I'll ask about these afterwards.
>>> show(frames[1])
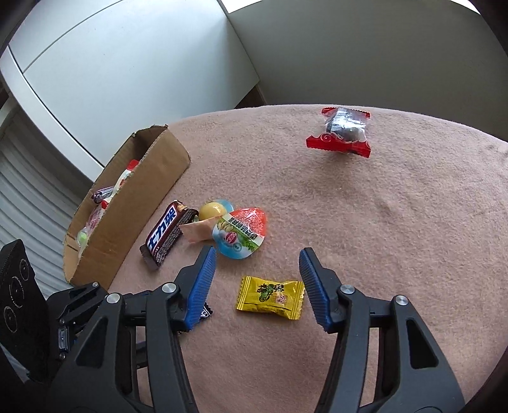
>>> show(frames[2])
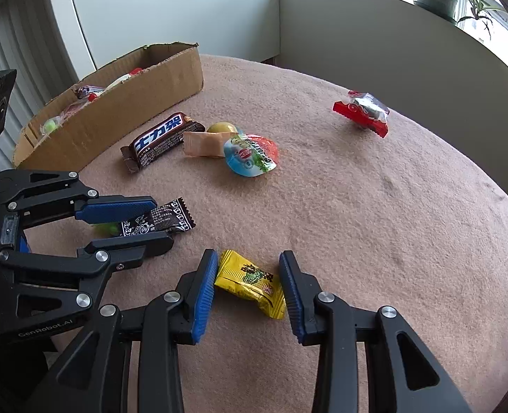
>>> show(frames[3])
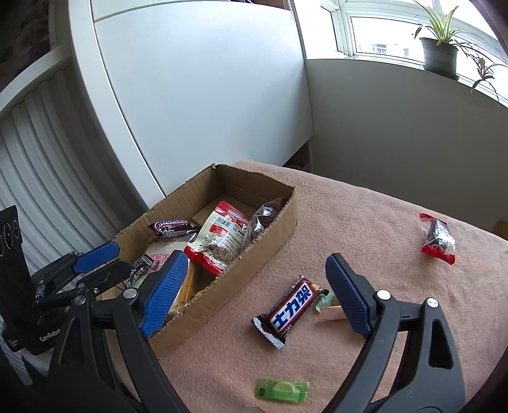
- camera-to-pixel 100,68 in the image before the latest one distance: 22.5 centimetres.
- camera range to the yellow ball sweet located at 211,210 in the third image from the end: 17.2 centimetres.
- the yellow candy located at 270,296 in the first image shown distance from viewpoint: 11.7 centimetres.
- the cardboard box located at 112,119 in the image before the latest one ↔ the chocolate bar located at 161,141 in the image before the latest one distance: 7.5 centimetres.
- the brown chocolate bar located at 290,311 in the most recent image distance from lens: 16.1 centimetres.
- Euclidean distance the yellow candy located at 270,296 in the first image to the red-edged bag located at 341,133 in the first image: 13.3 centimetres.
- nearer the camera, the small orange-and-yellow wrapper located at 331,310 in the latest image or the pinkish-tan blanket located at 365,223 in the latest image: The small orange-and-yellow wrapper.
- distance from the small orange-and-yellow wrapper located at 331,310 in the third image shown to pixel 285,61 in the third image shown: 61.8 centimetres.
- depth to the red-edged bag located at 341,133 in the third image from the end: 14.0 centimetres.
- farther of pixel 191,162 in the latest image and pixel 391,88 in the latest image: Pixel 391,88 in the latest image.
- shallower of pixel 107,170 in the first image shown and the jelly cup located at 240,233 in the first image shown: The jelly cup located at 240,233 in the first image shown.
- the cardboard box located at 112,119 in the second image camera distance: 17.4 centimetres.
